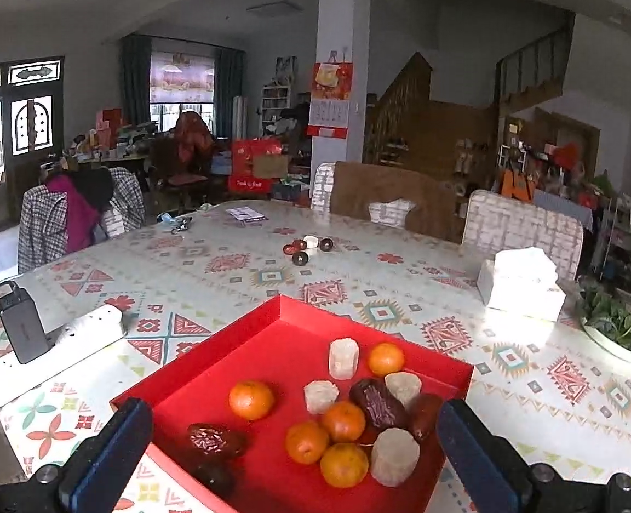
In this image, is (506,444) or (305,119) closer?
(506,444)

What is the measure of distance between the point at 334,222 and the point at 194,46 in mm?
6059

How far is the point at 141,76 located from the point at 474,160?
15.849 feet

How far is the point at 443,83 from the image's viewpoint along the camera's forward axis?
13.326ft

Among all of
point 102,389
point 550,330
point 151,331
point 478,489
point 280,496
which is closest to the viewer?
point 478,489

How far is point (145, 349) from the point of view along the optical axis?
1.046ft

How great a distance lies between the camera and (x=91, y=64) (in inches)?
141.15

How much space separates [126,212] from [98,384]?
0.89m

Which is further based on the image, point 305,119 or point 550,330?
point 305,119

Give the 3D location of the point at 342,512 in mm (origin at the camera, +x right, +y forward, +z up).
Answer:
(20, 173, -165)

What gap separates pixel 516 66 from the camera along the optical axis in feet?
11.39

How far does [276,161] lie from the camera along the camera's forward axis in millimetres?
2743

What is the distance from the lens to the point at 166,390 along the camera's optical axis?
0.830 feet

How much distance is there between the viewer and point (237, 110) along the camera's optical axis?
5972 millimetres

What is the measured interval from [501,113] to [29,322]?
4226mm

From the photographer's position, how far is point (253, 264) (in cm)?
54.7

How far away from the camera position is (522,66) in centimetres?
341.8

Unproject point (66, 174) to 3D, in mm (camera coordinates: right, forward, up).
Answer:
(-764, 820, 286)

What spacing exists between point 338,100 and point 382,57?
8.254 feet

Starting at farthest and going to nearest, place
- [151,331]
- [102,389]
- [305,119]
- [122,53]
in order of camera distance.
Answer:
[122,53], [305,119], [151,331], [102,389]

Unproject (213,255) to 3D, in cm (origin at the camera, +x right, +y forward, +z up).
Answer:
(-18.1, 58.1, 0.5)

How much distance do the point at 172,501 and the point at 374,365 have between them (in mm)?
210

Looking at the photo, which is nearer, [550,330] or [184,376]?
[184,376]
